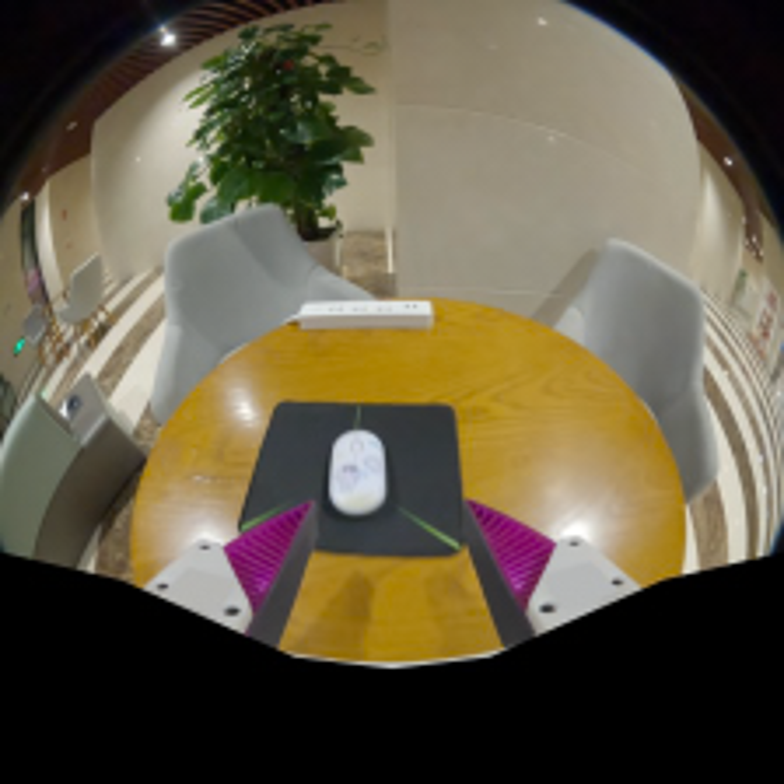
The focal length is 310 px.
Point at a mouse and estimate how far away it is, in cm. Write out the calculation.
Position in the image: (358, 470)
Edges: (330, 474), (383, 474)
Size in the image = 383 - 330 = 53 px
Actual size: about 5.6 cm
Depth = focal length * actual size / size in the image = 310 * 5.6 / 53 = 32.8 cm
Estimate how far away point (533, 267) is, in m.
0.931
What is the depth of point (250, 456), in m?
0.357
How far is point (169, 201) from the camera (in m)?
0.954
